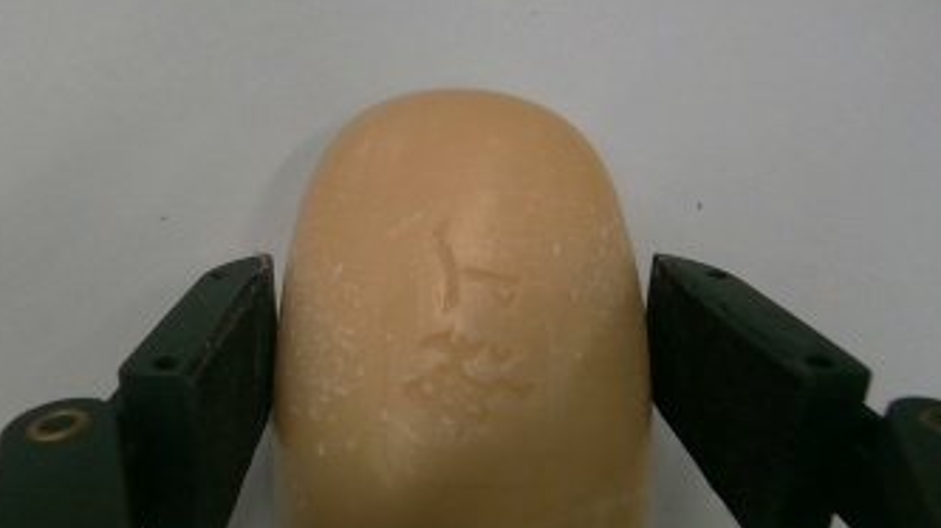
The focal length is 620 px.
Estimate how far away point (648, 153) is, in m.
0.128
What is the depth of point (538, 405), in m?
0.074
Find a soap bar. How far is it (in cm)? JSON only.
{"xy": [462, 402], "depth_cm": 7.3}
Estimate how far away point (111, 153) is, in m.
0.126
